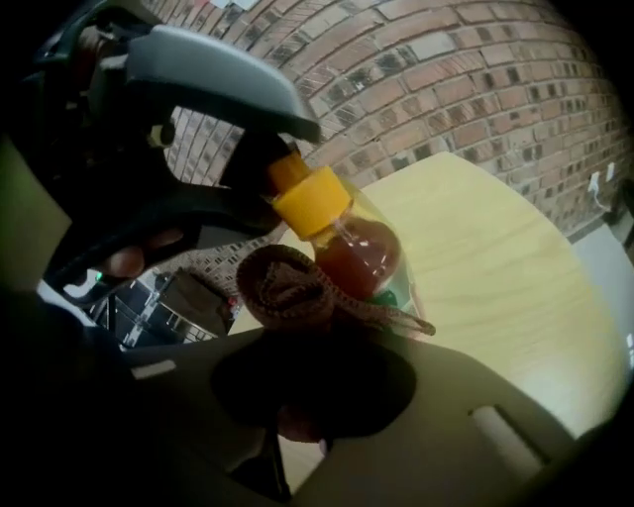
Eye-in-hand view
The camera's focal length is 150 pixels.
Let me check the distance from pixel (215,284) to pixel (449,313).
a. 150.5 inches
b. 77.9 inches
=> b.
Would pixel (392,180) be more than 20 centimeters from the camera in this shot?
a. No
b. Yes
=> b.
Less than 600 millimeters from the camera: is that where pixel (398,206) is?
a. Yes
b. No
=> a.
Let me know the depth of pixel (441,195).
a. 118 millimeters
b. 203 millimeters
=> b.
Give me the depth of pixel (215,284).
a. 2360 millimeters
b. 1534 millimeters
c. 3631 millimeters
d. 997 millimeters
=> b.
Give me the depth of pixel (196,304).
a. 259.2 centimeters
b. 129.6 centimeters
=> b.
